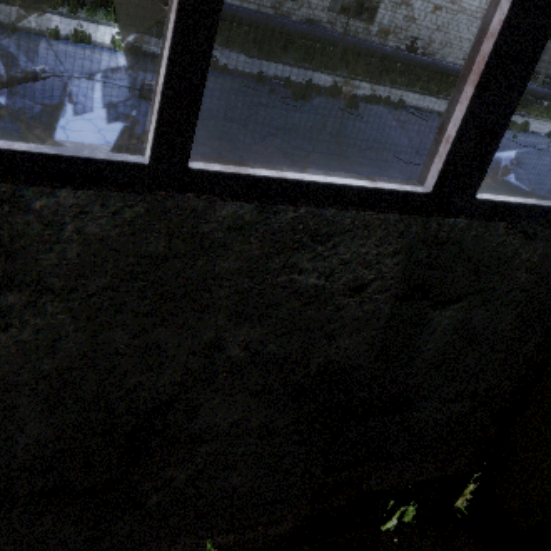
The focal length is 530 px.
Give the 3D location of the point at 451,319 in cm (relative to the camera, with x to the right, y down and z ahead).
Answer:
(101, 23, 306)

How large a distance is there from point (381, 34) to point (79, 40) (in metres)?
18.2

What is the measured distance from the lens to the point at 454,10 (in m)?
27.4

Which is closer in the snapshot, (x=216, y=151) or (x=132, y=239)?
(x=132, y=239)

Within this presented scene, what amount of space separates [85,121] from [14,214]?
851 cm

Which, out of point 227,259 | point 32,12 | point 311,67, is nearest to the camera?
point 227,259

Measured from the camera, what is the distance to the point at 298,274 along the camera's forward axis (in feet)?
7.99

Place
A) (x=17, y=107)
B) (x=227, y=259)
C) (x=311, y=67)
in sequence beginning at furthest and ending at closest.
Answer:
(x=311, y=67) → (x=17, y=107) → (x=227, y=259)

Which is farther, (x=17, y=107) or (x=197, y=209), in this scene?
(x=17, y=107)

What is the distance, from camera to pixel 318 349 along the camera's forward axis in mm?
2791

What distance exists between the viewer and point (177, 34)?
1676 mm

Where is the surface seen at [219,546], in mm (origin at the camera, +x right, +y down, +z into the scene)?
(-328, 1611, 3534)

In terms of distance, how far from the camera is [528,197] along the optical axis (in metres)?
2.86

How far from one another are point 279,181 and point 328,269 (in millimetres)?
537

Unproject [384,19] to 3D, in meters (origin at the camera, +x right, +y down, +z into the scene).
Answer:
(5.76, -13.62, 26.37)

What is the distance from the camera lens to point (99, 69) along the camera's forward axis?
1241 centimetres

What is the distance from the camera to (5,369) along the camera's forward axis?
219 cm

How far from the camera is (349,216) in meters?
2.34

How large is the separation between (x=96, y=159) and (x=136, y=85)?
11302mm

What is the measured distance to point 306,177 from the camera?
2209 mm

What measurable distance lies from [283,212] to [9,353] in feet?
3.85

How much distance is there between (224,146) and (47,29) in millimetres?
6878

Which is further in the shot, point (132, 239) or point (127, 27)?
point (127, 27)
